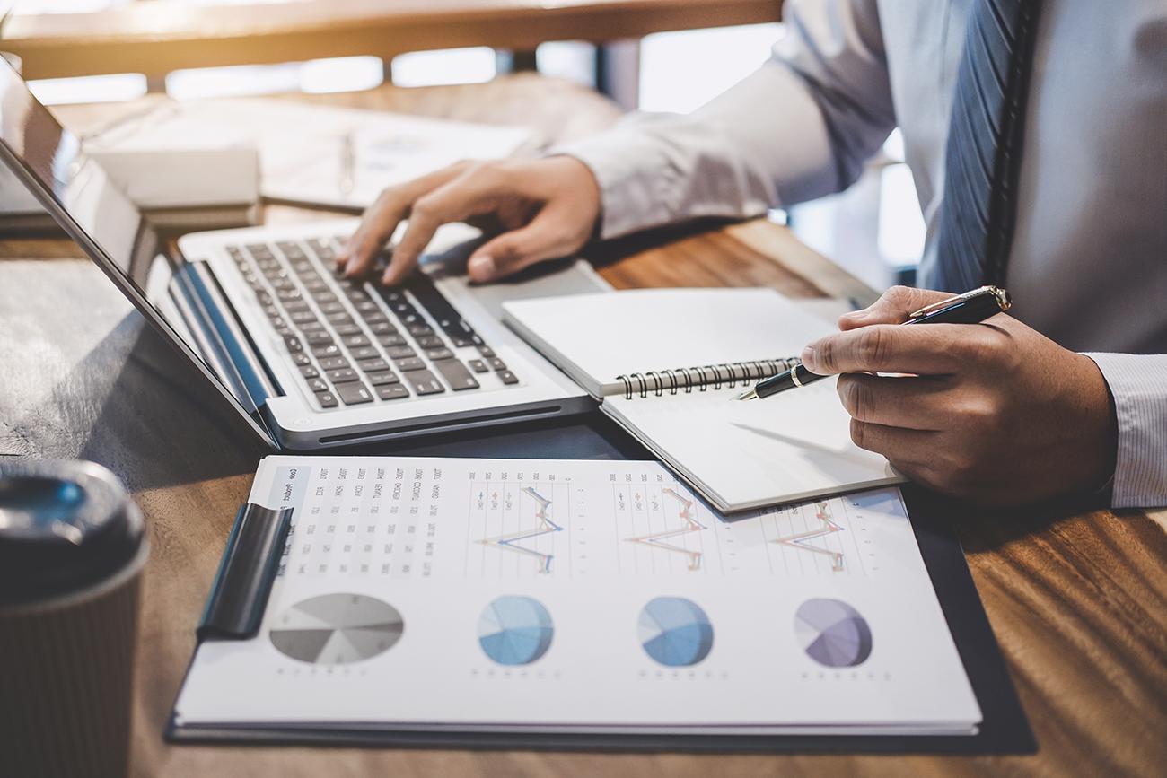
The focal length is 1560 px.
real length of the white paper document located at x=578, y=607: 27.9 cm.
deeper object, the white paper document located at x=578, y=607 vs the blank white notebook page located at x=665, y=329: The blank white notebook page.
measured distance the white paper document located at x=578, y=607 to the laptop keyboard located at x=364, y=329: 25.2 cm.
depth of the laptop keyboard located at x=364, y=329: 78.7 cm.
